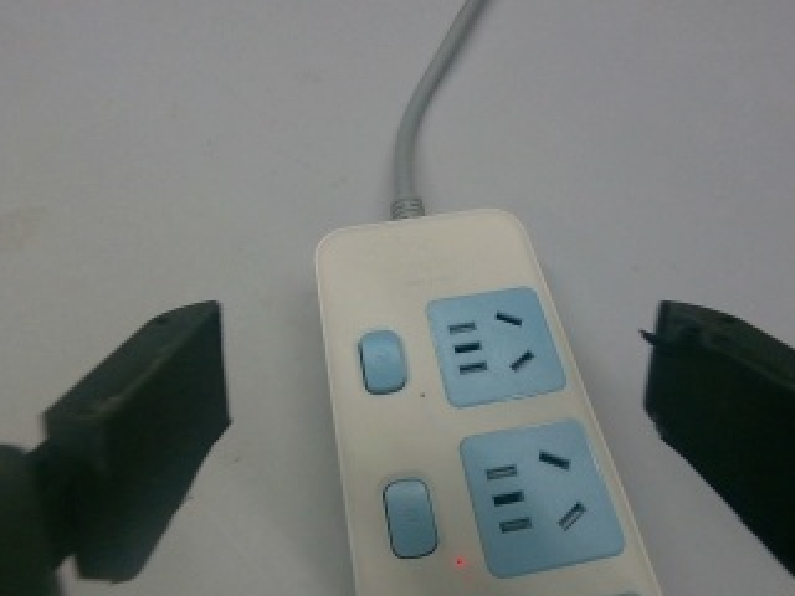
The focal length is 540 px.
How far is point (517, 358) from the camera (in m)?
0.154
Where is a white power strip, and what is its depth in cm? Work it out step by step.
Pixel: (488, 505)
Opposite edges: (335, 431), (587, 400)
Size in pixels = √((587 − 335)² + (431 − 400)²) = 254 px
Real size ≈ 6.9 cm
Distance from the camera = focal length × real size / size in pixels = 540 × 6.9 / 254 = 14.7 cm
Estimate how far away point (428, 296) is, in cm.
16.5
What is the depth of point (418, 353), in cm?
15.6
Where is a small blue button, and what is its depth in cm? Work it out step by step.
Pixel: (381, 353)
Opposite edges: (378, 330), (388, 394)
Size in pixels = √((388 − 378)² + (394 − 330)²) = 65 px
Real size ≈ 1.9 cm
Distance from the camera = focal length × real size / size in pixels = 540 × 1.9 / 65 = 15.8 cm
